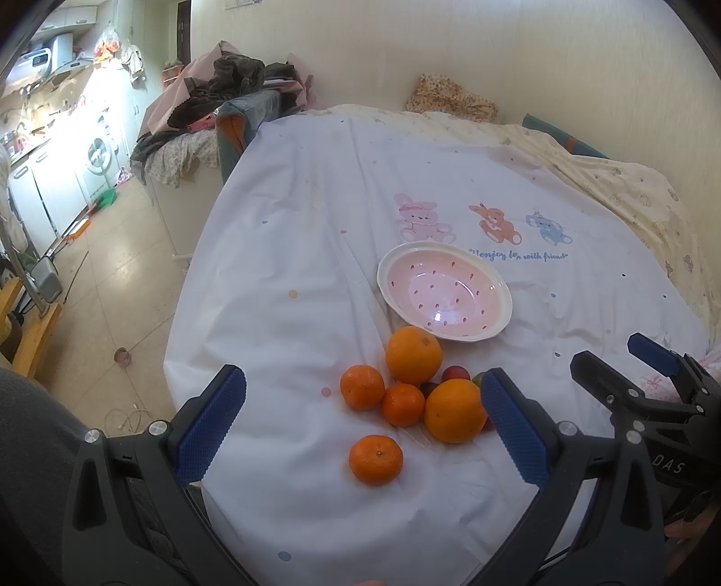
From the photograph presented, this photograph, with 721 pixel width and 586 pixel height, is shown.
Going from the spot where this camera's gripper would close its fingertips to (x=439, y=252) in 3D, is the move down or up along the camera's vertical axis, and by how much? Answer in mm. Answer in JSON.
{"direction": "up", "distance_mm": 95}

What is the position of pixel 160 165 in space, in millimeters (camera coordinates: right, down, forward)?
(-585, -360, 589)

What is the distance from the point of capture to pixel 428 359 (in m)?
0.263

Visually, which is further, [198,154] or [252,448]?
[198,154]

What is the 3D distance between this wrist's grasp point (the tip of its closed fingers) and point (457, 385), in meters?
0.148

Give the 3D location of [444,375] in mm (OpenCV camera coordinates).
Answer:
(90, 93, 283)

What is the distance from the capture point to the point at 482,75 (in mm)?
1288

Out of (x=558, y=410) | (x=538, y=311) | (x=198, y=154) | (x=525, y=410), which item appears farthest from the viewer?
(x=198, y=154)

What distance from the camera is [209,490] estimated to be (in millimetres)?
162

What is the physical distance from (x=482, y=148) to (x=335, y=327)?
36.20 inches

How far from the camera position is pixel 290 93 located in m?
0.805

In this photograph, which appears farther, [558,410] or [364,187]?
[364,187]

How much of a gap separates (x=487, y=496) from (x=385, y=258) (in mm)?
326

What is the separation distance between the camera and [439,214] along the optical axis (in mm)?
534

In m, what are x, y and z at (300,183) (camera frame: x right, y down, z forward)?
(-0.126, -0.216, 0.531)

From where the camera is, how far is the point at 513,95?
1.316m

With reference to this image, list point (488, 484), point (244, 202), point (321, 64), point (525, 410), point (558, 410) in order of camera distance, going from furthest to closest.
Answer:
point (321, 64) > point (244, 202) > point (558, 410) > point (488, 484) > point (525, 410)

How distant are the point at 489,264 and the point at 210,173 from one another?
758 mm

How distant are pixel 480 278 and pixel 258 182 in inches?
16.89

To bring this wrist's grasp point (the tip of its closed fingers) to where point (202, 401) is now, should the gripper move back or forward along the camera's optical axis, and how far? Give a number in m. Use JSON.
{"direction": "back", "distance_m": 0.051}

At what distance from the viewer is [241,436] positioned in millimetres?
204

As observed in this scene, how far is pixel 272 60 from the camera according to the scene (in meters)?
1.071

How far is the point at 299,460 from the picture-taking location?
196 mm

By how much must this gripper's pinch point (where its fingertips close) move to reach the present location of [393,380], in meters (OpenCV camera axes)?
(0.033, 0.061, 0.151)

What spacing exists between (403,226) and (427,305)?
0.609 ft

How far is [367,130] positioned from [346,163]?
0.278 m

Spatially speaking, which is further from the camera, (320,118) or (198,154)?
(320,118)
